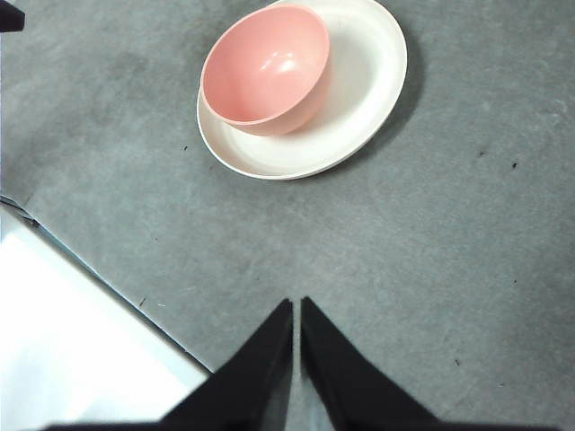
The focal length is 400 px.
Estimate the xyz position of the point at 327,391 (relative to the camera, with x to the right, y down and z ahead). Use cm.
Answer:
(0.6, 3.4, 7.7)

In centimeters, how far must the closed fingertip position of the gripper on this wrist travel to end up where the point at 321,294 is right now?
19.4

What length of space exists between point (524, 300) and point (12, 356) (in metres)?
0.451

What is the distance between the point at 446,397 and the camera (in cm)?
26.4

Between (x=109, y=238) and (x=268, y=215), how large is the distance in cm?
17.1

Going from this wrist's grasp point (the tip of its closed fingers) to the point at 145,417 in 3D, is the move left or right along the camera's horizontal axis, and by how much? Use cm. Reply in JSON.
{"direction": "left", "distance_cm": 12.1}

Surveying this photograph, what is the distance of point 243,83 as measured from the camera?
0.382 metres

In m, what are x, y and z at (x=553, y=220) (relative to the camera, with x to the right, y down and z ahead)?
(0.175, 0.004, 0.275)

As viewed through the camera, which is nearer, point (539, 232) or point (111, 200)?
point (539, 232)

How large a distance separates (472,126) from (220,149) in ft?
0.704

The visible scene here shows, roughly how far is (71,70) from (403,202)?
18.07 inches

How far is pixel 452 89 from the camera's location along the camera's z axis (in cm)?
33.4

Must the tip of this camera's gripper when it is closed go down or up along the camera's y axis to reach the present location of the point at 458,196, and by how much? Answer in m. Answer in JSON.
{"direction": "up", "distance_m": 0.043}

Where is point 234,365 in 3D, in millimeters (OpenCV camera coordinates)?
(-12, 31, 83)

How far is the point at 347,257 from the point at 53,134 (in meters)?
0.396

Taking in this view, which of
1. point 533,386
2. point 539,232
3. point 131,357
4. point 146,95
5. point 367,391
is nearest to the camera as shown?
point 367,391

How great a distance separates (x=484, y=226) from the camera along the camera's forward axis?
289 mm

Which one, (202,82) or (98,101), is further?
(98,101)

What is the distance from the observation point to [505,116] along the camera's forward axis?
1.020ft

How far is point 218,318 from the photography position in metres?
0.336

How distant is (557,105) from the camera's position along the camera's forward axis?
0.300 m

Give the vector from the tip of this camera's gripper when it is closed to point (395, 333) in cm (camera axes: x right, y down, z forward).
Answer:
(7.0, 5.5, 16.3)

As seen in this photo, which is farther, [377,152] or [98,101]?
[98,101]

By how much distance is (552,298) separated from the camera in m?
0.261

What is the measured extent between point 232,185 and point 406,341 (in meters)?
0.203

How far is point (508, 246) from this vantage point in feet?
0.916

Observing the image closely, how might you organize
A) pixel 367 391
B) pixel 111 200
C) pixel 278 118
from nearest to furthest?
1. pixel 367 391
2. pixel 278 118
3. pixel 111 200
